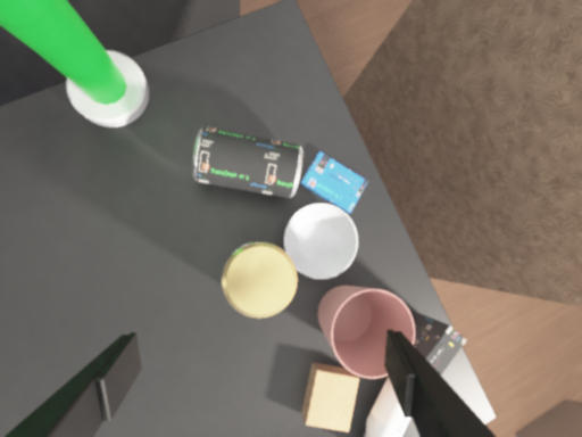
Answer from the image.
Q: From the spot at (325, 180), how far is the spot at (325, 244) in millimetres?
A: 84
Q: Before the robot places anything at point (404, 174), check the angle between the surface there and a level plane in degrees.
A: 90
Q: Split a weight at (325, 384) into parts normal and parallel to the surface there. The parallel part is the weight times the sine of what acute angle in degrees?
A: 0
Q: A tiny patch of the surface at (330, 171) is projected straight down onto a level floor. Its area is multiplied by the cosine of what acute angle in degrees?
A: 0
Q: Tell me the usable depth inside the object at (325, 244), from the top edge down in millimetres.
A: 30
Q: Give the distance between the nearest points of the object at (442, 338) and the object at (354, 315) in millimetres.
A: 38
